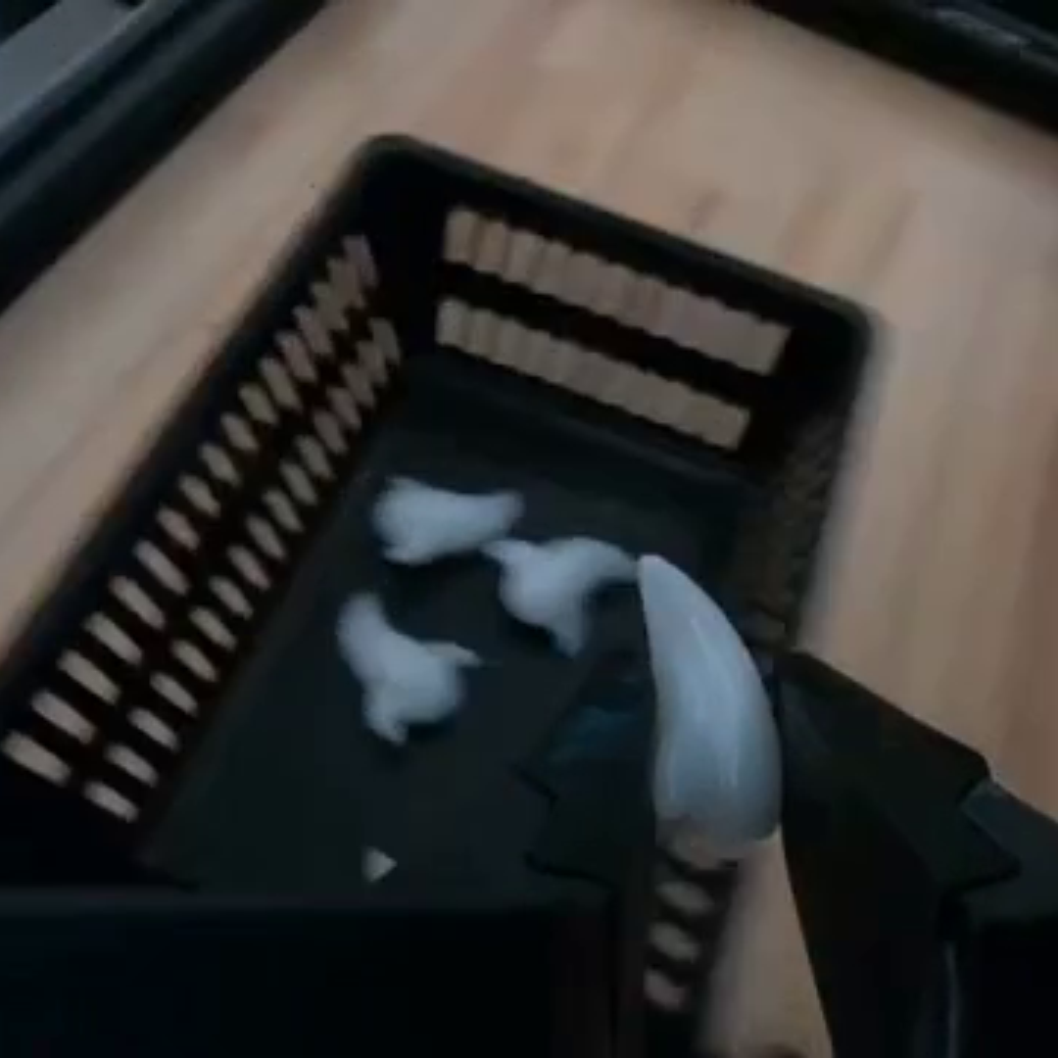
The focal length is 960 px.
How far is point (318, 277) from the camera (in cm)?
18.1
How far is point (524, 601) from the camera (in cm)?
20.0
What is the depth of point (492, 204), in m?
0.193
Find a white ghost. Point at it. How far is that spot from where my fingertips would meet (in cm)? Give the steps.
Where the fingertips would meet: at (738, 703), depth: about 11.0 cm
White ghost: at (404, 665), depth: about 19.0 cm
Ahead = object depth - fingertip depth = 19.0 - 11.0 = 8.0 cm
Right of the fingertips: about -5.9 cm
Down from the fingertips: about 0.6 cm
Total distance = sqrt(ahead^2 + right^2 + down^2) = sqrt(8.0^2 + (-5.9)^2 + 0.6^2) = 10.0 cm
